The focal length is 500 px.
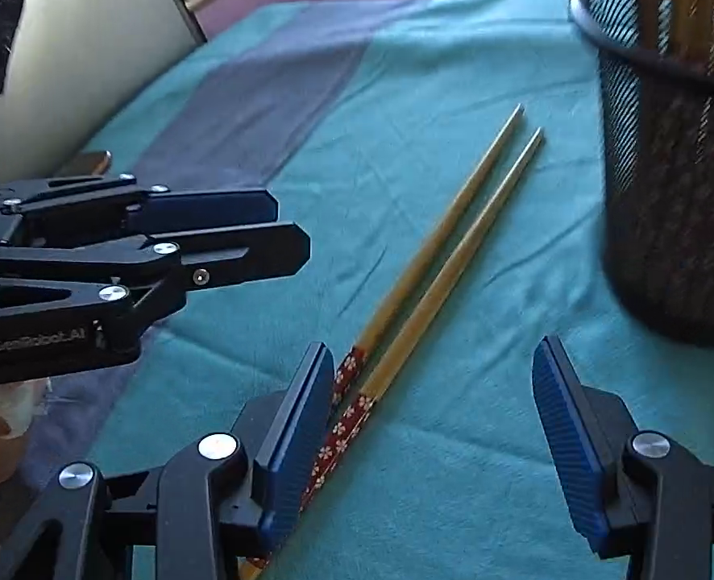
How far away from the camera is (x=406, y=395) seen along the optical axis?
0.16 metres

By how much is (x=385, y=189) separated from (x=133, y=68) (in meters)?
0.43

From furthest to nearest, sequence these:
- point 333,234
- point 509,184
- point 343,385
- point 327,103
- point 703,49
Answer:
1. point 327,103
2. point 333,234
3. point 509,184
4. point 343,385
5. point 703,49

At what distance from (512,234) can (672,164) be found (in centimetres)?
9.2

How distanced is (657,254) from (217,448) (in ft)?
0.39

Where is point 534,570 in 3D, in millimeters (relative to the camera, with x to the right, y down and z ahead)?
(44, 77, 111)

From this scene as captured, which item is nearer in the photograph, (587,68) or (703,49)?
(703,49)

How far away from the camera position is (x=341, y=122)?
0.890ft

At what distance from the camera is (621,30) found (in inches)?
4.27

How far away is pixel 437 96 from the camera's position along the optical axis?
0.25 meters

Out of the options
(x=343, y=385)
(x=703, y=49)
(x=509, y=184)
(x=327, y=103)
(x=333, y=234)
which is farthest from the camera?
(x=327, y=103)

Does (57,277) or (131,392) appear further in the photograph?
(131,392)

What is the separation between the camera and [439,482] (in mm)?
137

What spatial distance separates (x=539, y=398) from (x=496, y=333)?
5.2 cm

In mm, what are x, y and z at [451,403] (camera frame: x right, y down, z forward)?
(29, 36, 151)

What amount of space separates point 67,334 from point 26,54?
0.48 m

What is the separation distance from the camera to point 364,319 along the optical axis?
0.18 metres

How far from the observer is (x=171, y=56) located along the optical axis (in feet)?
1.69

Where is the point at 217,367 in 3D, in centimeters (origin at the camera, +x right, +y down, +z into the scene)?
(-5.7, 3.2, 19.6)

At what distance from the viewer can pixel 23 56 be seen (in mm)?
391

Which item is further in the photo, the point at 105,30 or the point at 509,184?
the point at 105,30

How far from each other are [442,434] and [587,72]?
7.62 inches

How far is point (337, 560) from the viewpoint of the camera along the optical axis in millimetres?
134
